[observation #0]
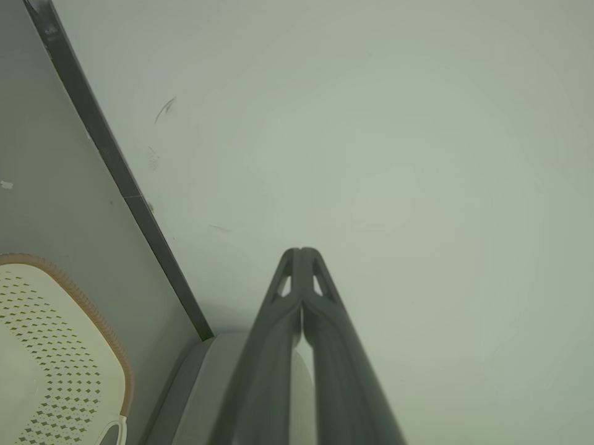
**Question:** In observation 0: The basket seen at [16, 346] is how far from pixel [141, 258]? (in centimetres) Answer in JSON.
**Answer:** {"estimate_cm": 31.0}

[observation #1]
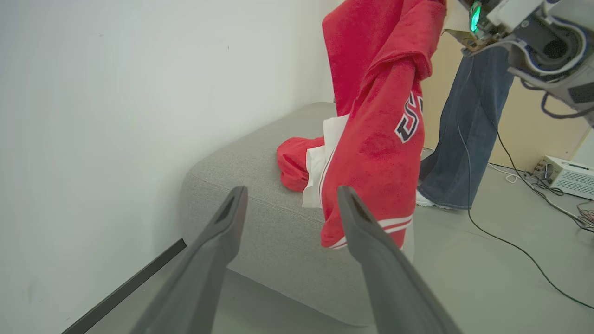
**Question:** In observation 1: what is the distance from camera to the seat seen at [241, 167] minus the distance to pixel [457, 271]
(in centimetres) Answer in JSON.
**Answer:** {"estimate_cm": -20.8}

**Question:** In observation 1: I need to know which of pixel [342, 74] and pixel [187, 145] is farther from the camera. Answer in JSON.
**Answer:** {"estimate": "pixel [187, 145]"}

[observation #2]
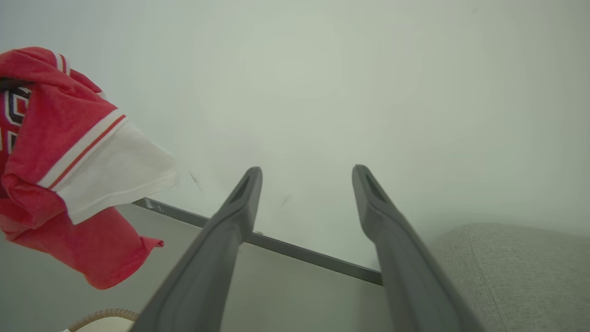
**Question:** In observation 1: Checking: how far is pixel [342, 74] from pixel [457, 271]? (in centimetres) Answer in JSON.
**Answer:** {"estimate_cm": 78.3}

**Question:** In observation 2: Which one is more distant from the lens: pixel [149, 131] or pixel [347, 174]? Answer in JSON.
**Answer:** {"estimate": "pixel [149, 131]"}

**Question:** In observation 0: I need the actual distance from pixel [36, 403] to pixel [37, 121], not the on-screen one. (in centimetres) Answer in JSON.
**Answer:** {"estimate_cm": 47.0}

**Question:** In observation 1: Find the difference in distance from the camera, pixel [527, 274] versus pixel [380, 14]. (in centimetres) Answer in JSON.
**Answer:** {"estimate_cm": 46.4}

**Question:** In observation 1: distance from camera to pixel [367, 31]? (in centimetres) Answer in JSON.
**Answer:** {"estimate_cm": 27.3}

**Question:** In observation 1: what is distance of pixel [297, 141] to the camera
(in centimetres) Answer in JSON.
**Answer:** {"estimate_cm": 52.6}

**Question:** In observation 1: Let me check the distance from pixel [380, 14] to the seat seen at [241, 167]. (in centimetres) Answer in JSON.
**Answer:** {"estimate_cm": 39.1}

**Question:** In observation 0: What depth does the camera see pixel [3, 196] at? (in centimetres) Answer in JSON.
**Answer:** {"estimate_cm": 45.6}

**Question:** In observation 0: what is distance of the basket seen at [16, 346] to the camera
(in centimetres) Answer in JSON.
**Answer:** {"estimate_cm": 42.5}

